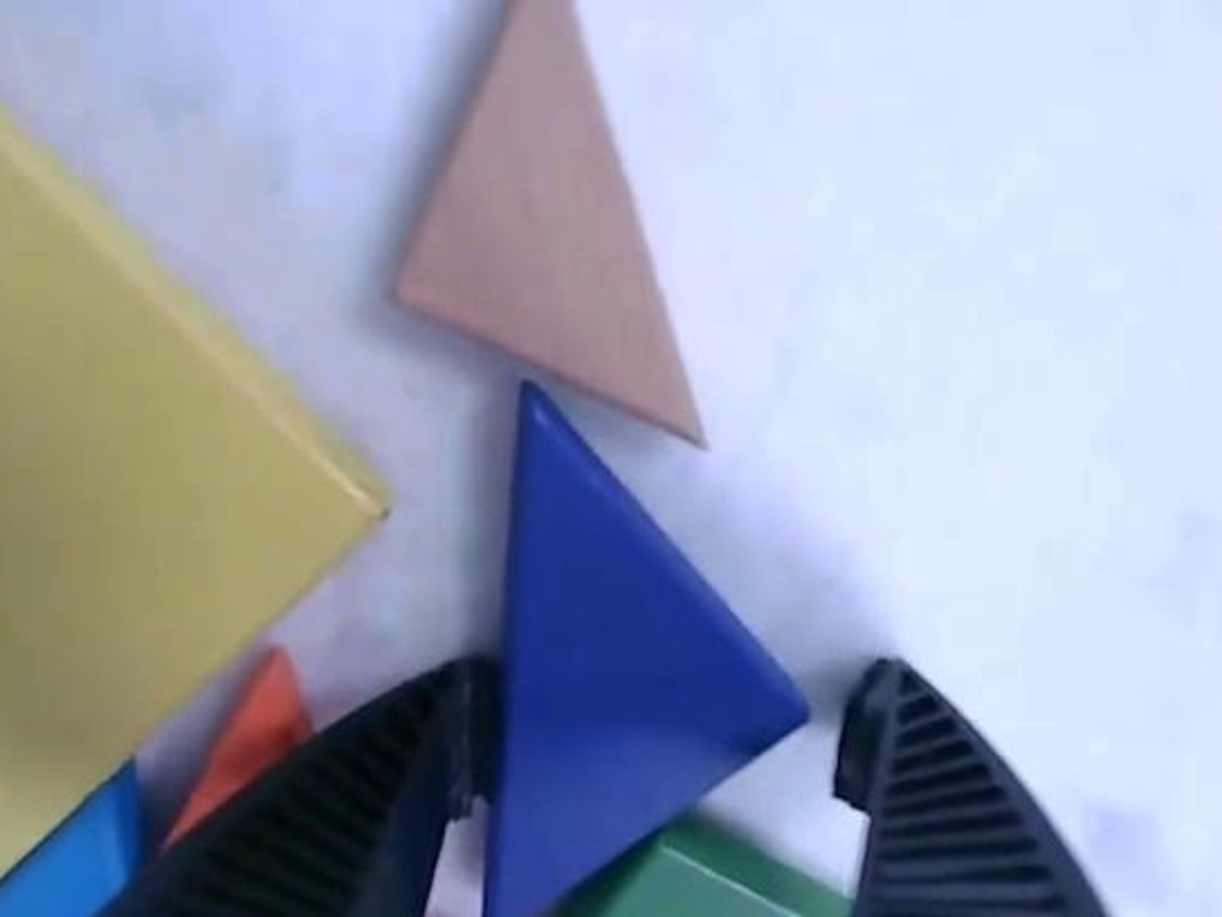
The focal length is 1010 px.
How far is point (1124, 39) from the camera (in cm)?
8.7
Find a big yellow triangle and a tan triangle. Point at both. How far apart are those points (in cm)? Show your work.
Big yellow triangle: pixel (66, 473), depth ≈ 9.7 cm
Tan triangle: pixel (549, 237), depth ≈ 9.1 cm
Gap across the image ≈ 5.1 cm
Depth gap = 9.7 − 9.1 = 0.6 cm
Straight-line distance = √(gap across the image² + depth gap²) = √(5.1² + 0.6²) = 5.1 cm
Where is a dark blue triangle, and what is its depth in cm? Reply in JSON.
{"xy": [616, 655], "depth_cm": 10.6}
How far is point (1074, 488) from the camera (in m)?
0.101
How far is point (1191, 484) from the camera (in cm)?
10.0
